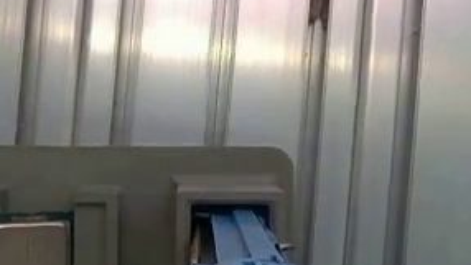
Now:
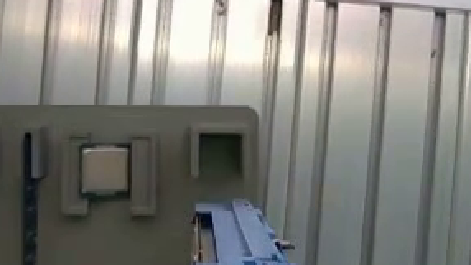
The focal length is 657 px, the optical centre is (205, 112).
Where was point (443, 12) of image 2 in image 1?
out of view
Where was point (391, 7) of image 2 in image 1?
out of view
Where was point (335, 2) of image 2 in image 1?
out of view
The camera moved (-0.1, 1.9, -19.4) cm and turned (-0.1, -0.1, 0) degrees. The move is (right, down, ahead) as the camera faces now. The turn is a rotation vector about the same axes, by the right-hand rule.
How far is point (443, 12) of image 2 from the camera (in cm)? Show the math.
Match in image 1: out of view, so can't triangulate
Estimated depth ≈ 48.0 cm
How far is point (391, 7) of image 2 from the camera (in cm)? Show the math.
Match in image 1: out of view, so can't triangulate
Estimated depth ≈ 47.7 cm
